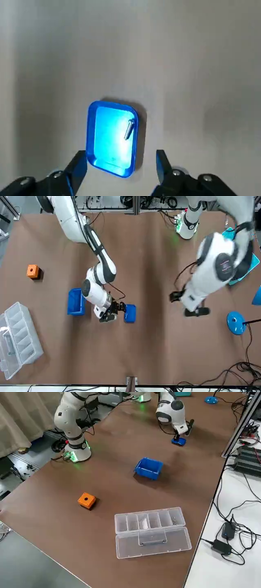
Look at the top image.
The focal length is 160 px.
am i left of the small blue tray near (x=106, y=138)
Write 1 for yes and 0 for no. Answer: 0
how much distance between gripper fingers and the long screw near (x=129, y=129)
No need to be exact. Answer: Around 7 cm, I'd say.
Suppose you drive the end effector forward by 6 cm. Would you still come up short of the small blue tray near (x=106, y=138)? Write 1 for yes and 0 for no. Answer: 1
